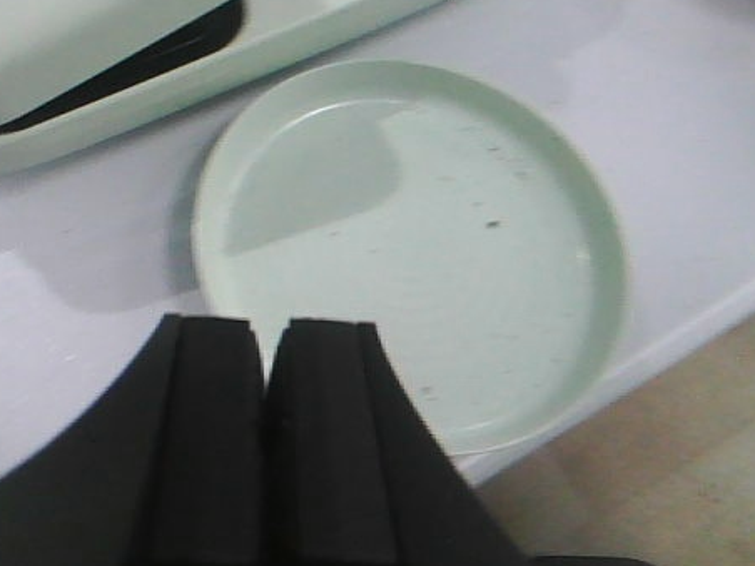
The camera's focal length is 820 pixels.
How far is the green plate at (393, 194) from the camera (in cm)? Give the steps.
Real span ~ 18.8 cm
Edge pixels: (219, 142), (613, 342)
Span in the image = sqrt((613 - 219)**2 + (342 - 142)**2) = 442 px
Distance = focal length * real span / span in the image = 820 * 18.8 / 442 = 34.9 cm
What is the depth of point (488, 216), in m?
0.378
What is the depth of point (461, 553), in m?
0.071
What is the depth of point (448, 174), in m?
0.387
